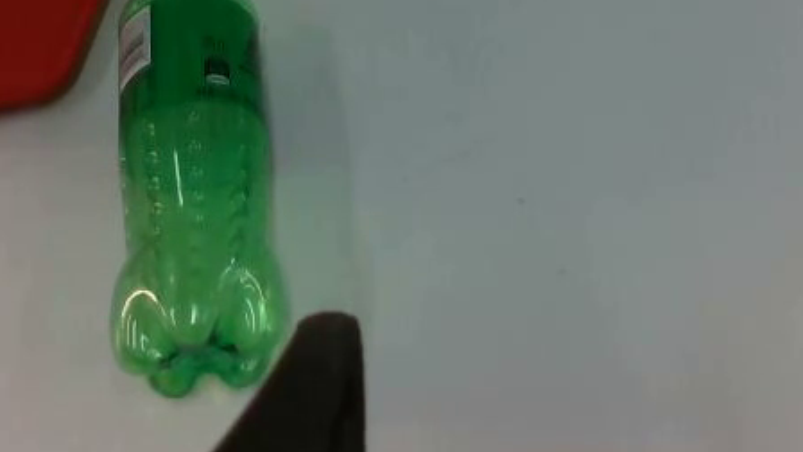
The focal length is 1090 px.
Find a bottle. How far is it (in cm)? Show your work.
Pixel: (199, 295)
Opposite edges: (120, 146), (269, 146)
Size in pixels = 269 - 120 = 149 px
Real size: about 5.7 cm
Distance = focal length * real size / size in pixels = 1090 * 5.7 / 149 = 41.7 cm
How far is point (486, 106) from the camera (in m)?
0.487
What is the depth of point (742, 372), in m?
0.404
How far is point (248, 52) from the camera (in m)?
0.450
